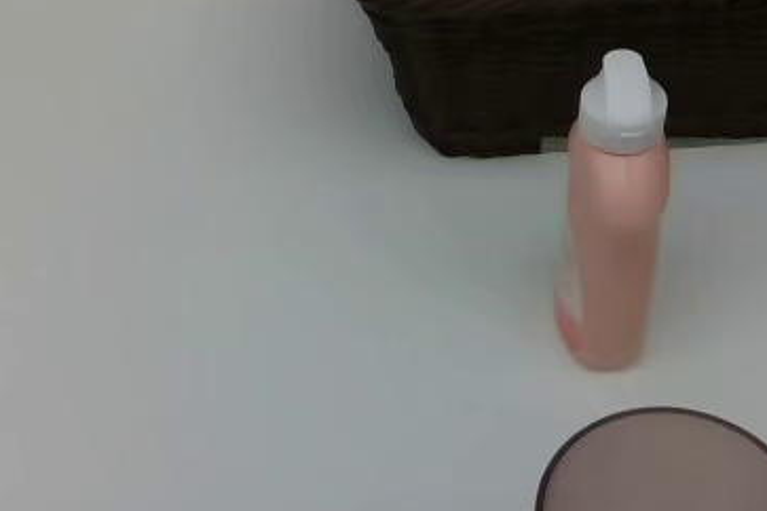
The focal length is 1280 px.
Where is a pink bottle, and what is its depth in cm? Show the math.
Position in the image: (618, 146)
Opposite edges: (570, 206), (662, 214)
Apparent size = sqrt((662 - 570)^2 + (214 - 206)^2) = 92 px
True size: about 3.1 cm
Depth = focal length * true size / apparent size = 1280 * 3.1 / 92 = 43.1 cm
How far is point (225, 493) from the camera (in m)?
0.43
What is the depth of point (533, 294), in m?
0.50
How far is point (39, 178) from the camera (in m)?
0.54
